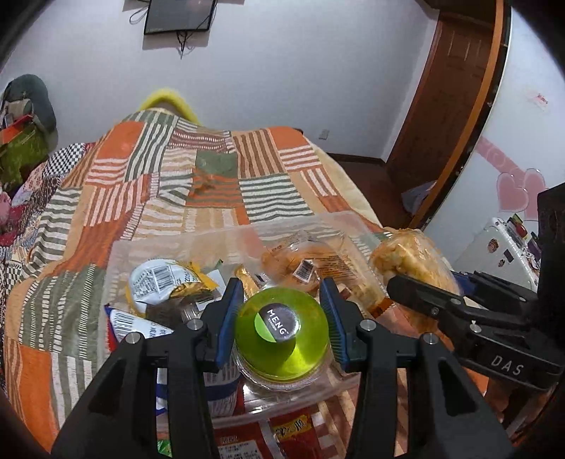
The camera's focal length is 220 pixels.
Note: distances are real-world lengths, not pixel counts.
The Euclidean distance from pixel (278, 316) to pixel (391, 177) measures 2307 mm.
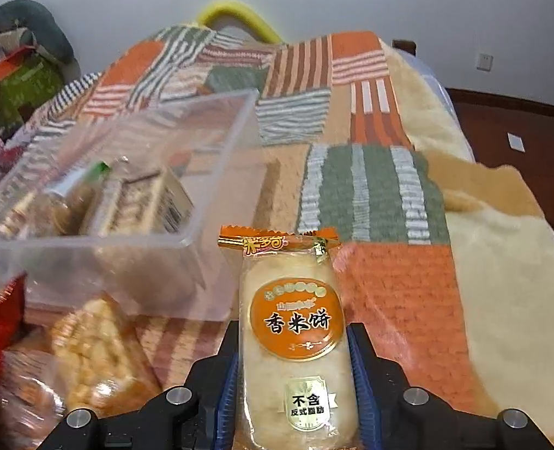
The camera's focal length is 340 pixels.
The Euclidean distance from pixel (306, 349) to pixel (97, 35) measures 1871 mm.
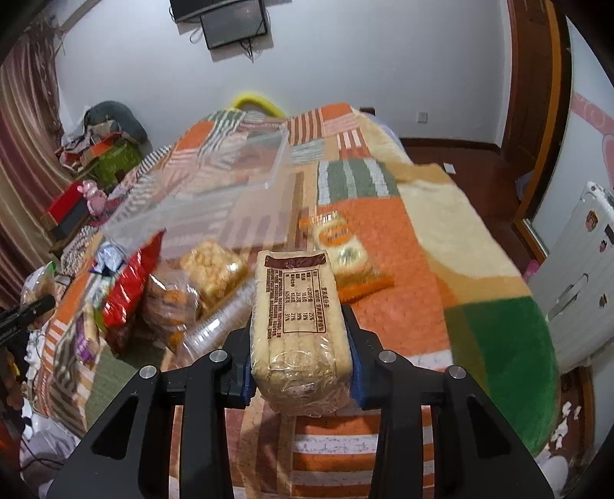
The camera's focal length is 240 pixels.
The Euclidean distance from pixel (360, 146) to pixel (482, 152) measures 1834 mm.
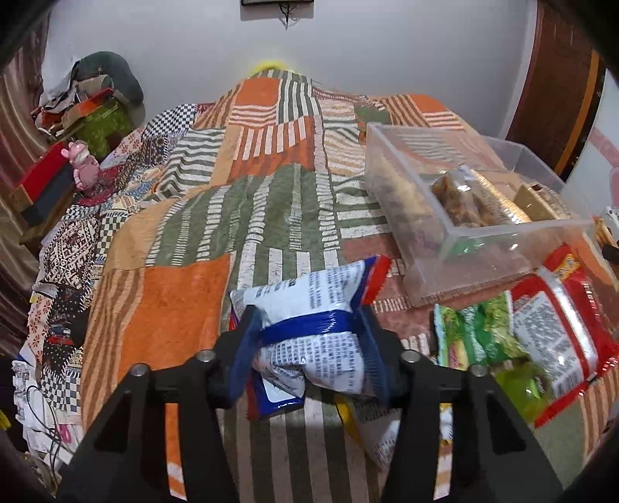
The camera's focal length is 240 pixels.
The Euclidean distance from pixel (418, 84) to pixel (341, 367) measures 1834 mm.
